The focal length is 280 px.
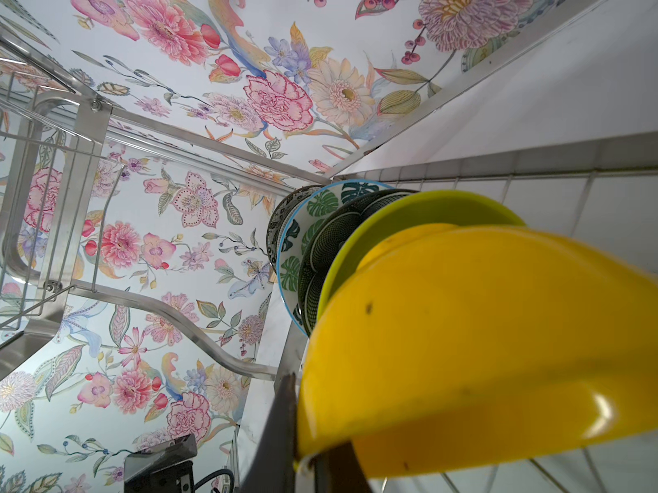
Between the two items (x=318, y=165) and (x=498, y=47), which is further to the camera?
(x=318, y=165)

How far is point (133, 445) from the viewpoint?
31.17 inches

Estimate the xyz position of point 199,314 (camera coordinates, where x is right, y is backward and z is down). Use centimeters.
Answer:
(-41.8, -85.4, 20.2)

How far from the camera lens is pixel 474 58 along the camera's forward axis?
302 mm

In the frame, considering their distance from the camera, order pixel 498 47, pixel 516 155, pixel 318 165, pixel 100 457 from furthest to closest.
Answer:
pixel 100 457 → pixel 318 165 → pixel 498 47 → pixel 516 155

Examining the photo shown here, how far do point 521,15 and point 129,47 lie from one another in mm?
526

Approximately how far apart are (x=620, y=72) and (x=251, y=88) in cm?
43.8

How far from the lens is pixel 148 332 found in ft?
2.625

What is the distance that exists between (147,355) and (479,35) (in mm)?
1008

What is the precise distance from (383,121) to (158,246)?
0.737 m

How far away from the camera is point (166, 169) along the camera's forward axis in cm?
80.9

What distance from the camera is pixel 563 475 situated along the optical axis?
15.3 centimetres

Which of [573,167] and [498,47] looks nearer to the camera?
[573,167]

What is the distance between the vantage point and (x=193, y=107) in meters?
0.551

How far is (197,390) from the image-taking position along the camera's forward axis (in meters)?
0.855

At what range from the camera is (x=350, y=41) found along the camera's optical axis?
320 millimetres

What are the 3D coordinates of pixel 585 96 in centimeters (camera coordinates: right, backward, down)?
(15.4, -18.1, -8.6)

